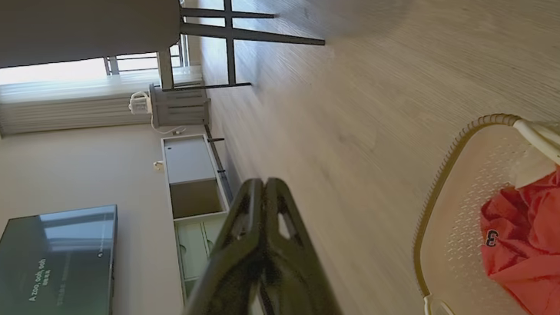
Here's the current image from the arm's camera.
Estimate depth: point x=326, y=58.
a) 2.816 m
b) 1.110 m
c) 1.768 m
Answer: b)
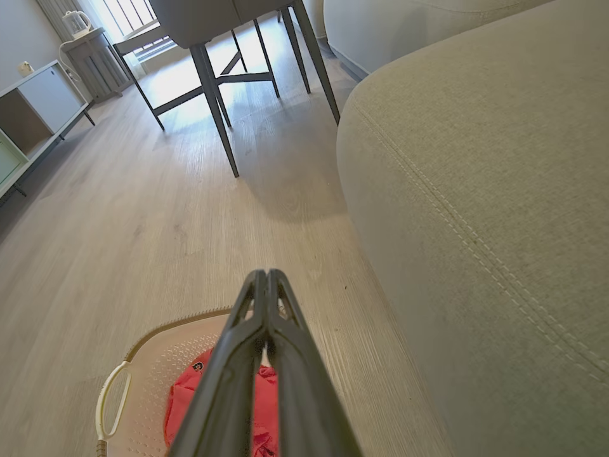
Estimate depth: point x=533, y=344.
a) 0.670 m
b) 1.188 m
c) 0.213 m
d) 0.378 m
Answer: c)
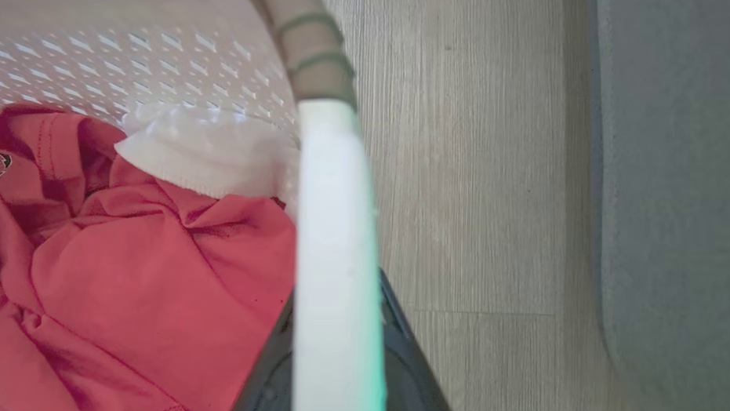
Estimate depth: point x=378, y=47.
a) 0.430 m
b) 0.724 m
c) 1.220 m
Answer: a)
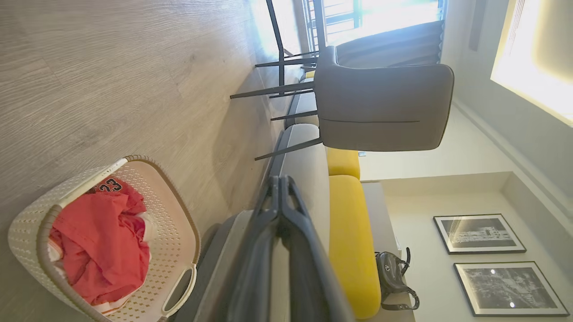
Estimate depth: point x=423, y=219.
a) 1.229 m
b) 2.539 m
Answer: b)
